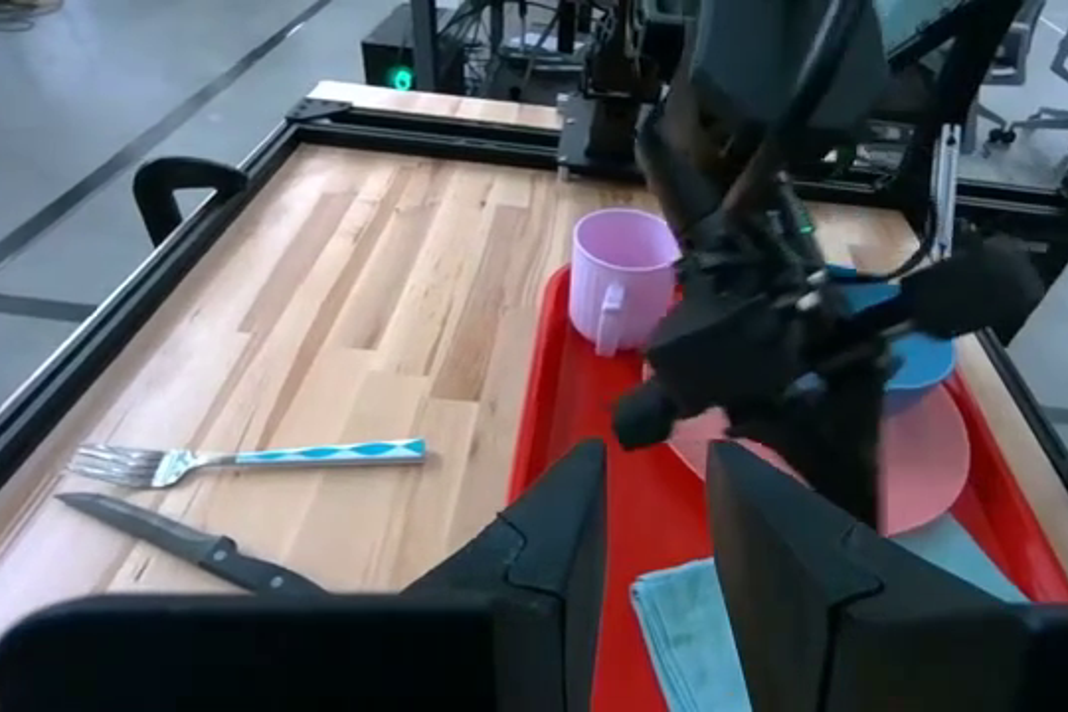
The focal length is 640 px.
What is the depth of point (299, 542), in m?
0.385
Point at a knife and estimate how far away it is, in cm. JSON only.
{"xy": [210, 550], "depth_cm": 36.6}
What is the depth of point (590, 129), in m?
0.756
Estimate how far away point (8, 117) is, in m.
2.386
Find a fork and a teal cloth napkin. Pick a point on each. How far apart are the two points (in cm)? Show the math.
Fork: at (139, 467), depth ≈ 40.8 cm
Teal cloth napkin: at (675, 594), depth ≈ 37.5 cm
Gap across the image ≈ 34.8 cm
Depth gap = 40.8 - 37.5 = 3.3 cm
Total distance = √(gap across the image² + depth gap²) = √(34.8² + 3.3²) = 35.0 cm
